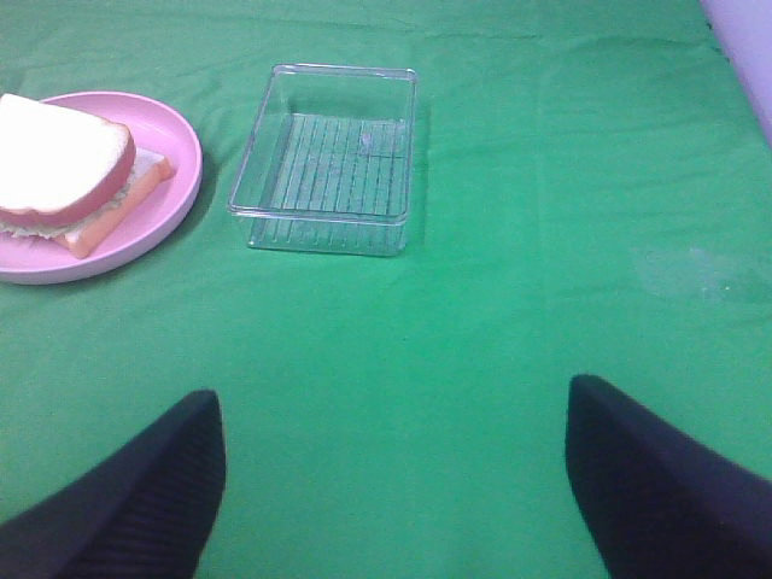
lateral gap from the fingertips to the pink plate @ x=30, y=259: Left by 252 millimeters
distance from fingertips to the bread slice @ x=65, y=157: 416 millimeters
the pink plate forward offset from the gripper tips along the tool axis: 320 millimeters
